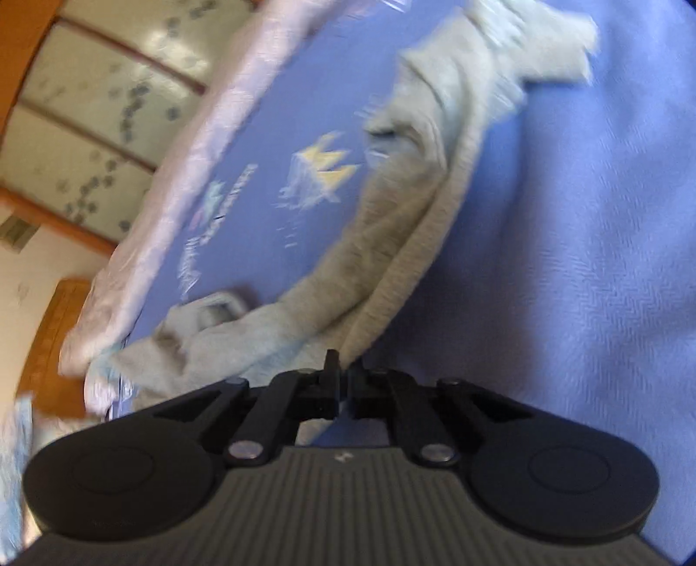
Please give distance of the point at 199,255 from the sheet located at 587,261. (in mm) Tell me briefly. Answer: approx 595 mm
For the point at 304,197 and the sheet located at 587,261, which is farther from the camera? Tell me briefly. Answer: The point at 304,197 is farther.
Please report the distance between the lens and the point at 604,175. (in mm) Tell me briefly. Answer: I'd say 113 mm.
